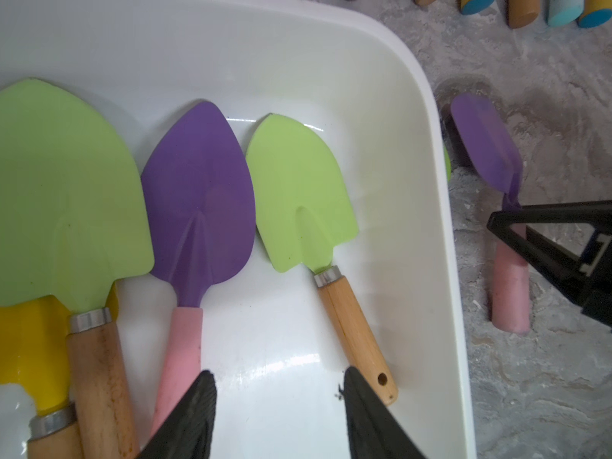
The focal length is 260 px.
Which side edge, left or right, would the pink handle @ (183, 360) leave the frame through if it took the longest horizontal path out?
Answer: right
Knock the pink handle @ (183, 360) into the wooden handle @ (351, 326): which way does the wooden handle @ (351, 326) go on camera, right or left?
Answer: right
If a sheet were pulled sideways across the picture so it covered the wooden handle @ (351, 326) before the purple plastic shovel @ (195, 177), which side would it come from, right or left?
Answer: right
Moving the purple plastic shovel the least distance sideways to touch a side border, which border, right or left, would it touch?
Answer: left
